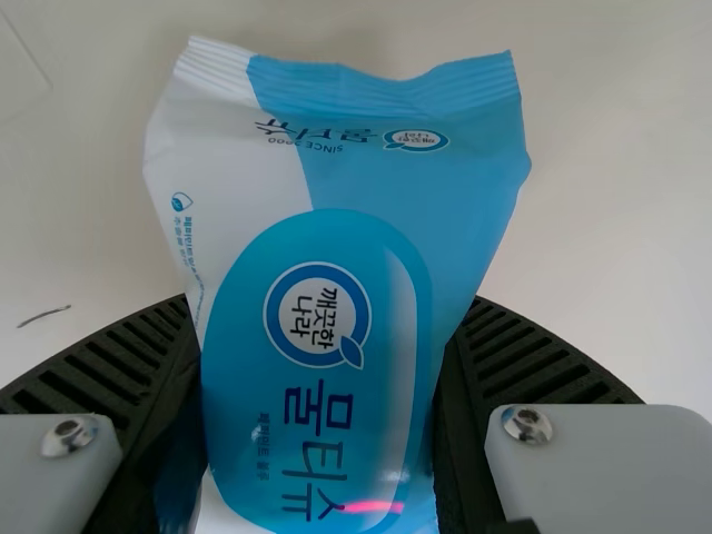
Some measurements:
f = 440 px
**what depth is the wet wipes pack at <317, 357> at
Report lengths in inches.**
Estimated at 3.4 in.

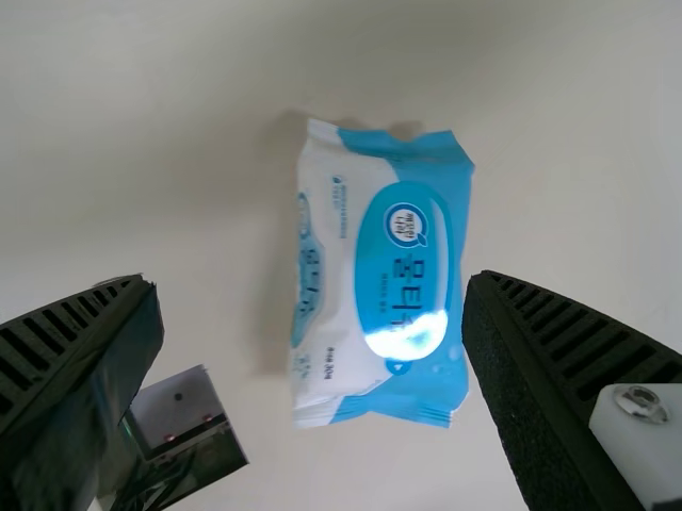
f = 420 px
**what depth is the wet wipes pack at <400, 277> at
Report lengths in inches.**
Estimated at 6.5 in.

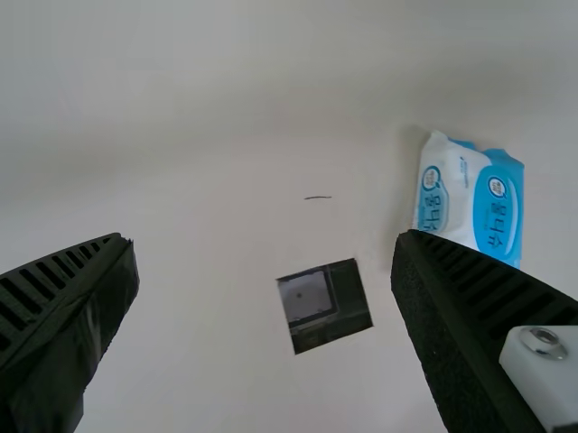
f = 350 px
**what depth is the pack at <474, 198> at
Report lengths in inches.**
Estimated at 10.6 in.

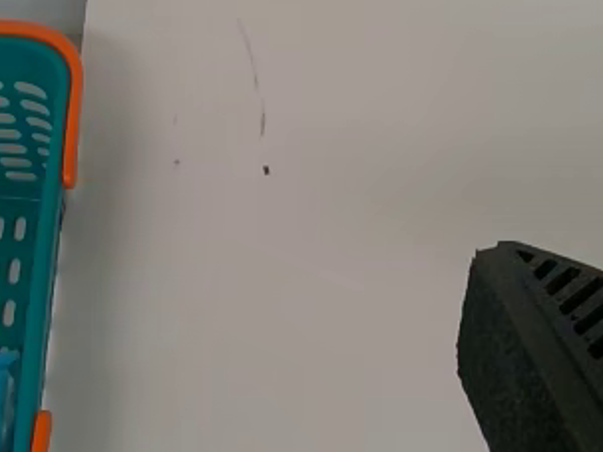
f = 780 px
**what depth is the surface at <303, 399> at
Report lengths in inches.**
Estimated at 17.4 in.

